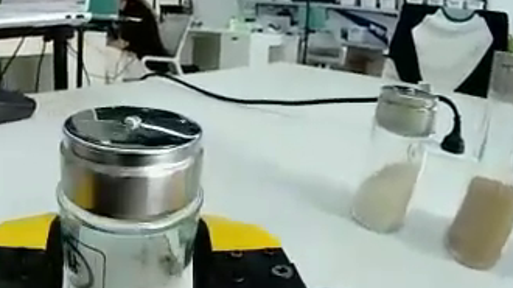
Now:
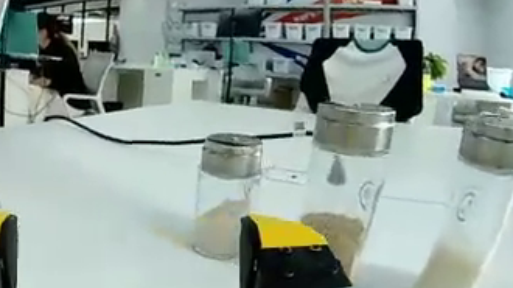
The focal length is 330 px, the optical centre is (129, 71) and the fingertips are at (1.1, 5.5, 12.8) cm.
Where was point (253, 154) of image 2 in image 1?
[432, 108]
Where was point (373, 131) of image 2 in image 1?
out of view
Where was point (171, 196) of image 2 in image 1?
[307, 160]
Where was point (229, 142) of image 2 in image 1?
[406, 93]
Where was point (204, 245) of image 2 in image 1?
[365, 214]
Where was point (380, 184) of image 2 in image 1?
out of view
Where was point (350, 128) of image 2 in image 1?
out of view
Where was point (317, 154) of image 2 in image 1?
[492, 108]
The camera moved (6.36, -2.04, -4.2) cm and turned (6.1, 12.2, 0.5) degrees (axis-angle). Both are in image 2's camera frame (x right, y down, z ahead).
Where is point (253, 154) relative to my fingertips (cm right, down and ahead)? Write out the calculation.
In image 1: (432, 108)
Lens distortion: too large to triangulate
Estimated depth ≈ 20.8 cm
Right of the camera ≈ 8.5 cm
Down from the camera ≈ 5.7 cm
From the fingertips = (right, down, depth) − fingertips = (8.5, 5.7, 20.8) − (1.1, 5.5, 12.8) = (7.4, 0.2, 8.0) cm
Would the fingertips close on that exact spot? no
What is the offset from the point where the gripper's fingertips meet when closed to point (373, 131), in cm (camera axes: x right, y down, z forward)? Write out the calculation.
In image 1: out of view, so can't triangulate
Estimated depth ≈ 14.1 cm
Right of the camera ≈ 13.4 cm
Down from the camera ≈ 3.3 cm
From the fingertips = (right, down, depth) − fingertips = (13.4, 3.3, 14.1) − (1.1, 5.5, 12.8) = (12.3, -2.2, 1.3) cm
Would the fingertips close on that exact spot? no
